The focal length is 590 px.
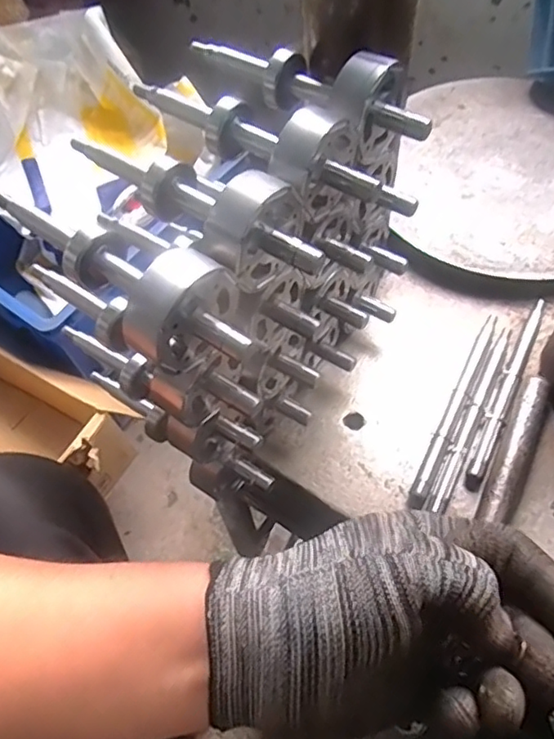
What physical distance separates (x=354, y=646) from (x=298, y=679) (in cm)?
2.6

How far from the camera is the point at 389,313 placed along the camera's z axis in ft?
1.444

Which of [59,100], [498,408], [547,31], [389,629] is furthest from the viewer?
[59,100]

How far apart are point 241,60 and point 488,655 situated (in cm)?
34.6

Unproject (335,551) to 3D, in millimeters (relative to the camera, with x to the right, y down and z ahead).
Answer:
(23, 71, 230)

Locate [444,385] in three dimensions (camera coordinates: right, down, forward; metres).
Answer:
(0.123, 0.012, 0.429)

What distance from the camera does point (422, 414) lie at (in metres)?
0.423

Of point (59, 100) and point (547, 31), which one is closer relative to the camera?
point (547, 31)

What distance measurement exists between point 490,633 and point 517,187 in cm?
40.8

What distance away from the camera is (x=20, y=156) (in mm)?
841

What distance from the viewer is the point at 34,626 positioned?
9.26 inches

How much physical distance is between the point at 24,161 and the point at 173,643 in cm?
81.1

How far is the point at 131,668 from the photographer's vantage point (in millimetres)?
229

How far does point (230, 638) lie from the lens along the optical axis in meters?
0.224

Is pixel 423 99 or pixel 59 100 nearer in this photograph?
pixel 423 99

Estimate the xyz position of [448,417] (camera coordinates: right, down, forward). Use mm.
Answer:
(121, 34, 414)

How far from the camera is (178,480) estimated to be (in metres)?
0.880

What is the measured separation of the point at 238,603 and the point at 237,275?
0.139 m

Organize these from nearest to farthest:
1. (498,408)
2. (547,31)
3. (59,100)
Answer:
(498,408) < (547,31) < (59,100)

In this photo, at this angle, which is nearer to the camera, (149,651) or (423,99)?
(149,651)

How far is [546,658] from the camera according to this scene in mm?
226

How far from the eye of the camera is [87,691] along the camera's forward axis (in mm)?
230

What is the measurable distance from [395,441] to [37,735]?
27.2 centimetres
